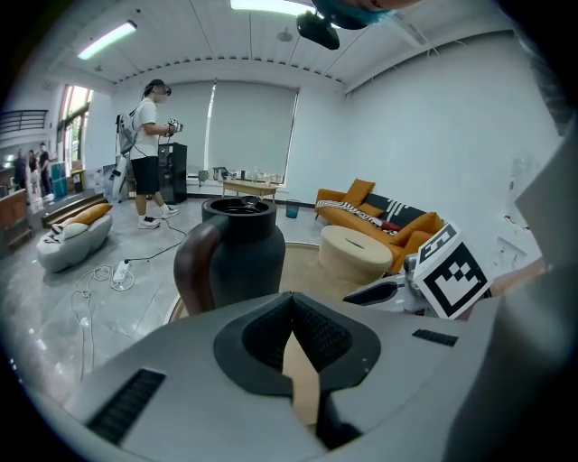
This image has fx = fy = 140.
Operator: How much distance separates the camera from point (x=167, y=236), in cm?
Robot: 110 cm
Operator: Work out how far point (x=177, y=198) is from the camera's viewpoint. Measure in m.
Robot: 2.01 m
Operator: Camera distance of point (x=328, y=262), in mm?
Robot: 369 mm
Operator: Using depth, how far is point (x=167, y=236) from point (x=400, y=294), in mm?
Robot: 1681 mm
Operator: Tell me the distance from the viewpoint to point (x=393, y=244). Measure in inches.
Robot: 35 in
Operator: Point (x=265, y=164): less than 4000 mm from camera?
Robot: yes
